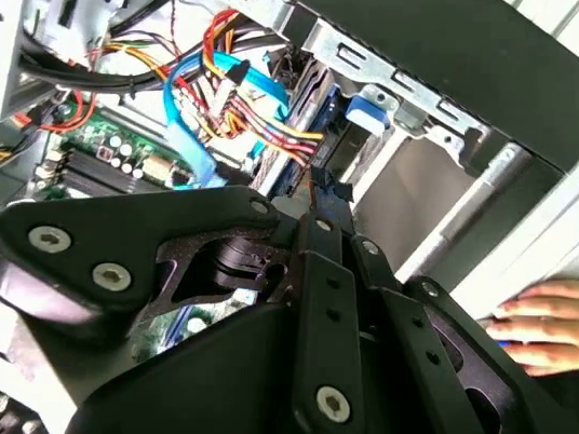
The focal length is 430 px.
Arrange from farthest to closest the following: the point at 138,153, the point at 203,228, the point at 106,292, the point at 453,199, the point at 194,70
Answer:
the point at 138,153, the point at 194,70, the point at 453,199, the point at 203,228, the point at 106,292

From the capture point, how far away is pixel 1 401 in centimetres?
35.2

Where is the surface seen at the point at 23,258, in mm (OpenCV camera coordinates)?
(-40, 6, 65)

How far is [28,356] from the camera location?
0.067 metres

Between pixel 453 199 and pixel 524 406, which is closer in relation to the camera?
pixel 524 406

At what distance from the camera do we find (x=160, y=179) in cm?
35.2

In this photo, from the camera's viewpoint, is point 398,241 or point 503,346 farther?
point 503,346

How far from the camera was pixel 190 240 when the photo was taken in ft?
0.306

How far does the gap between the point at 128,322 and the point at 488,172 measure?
0.544 feet

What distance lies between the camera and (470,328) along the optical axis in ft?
0.353

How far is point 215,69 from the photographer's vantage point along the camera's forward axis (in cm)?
18.0

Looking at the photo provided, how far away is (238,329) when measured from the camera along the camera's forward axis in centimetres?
7.8

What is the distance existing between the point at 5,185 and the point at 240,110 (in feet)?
0.903

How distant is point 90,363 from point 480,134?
6.58 inches

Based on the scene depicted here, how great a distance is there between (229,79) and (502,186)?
0.124 meters

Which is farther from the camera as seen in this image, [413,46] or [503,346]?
[503,346]

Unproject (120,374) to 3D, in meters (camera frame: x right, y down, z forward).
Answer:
(-0.027, 0.025, 0.068)

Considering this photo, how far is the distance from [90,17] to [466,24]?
0.215 m

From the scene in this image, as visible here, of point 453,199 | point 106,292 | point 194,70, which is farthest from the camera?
point 194,70

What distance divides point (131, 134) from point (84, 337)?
298 mm

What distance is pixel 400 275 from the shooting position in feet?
0.702

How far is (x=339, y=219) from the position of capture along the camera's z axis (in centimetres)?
13.6

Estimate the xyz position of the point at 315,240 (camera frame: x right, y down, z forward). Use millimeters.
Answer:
(7, 6, 112)
